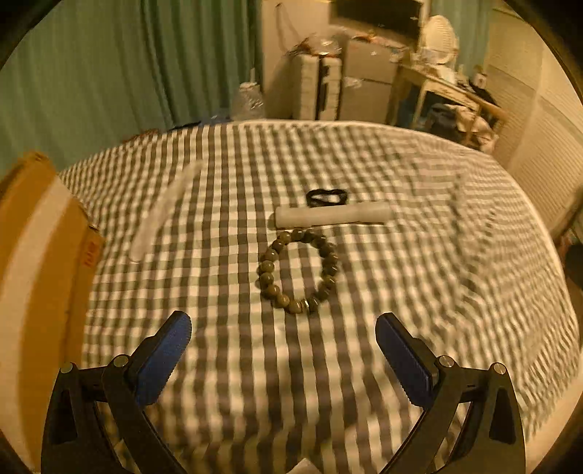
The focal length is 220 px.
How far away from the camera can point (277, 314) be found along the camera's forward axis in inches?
6.82

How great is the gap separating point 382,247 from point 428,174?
0.17 metres

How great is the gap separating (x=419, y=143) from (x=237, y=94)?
1.23 meters

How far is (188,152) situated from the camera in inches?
11.23

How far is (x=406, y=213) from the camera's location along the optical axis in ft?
0.76

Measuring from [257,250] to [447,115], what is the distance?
1.61 meters

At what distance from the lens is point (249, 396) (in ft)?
0.44

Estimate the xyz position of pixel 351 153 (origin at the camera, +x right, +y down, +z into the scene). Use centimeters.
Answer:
(9.4, -13.1, 28.4)

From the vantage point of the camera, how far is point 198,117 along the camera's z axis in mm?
1623

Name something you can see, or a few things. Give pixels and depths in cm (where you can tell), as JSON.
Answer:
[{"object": "bracelet", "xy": [298, 270]}, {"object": "checked bed cover", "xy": [419, 255], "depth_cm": 20.2}]

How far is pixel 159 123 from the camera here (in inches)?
57.37

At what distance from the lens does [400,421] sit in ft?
0.38

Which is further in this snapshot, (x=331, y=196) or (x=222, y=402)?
(x=331, y=196)

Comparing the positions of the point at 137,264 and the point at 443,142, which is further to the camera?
the point at 443,142

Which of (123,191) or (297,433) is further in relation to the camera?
(123,191)

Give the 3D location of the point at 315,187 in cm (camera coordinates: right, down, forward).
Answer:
(3.6, -7.0, 25.1)

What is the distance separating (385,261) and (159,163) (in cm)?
31.8

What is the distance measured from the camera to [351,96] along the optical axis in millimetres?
1221
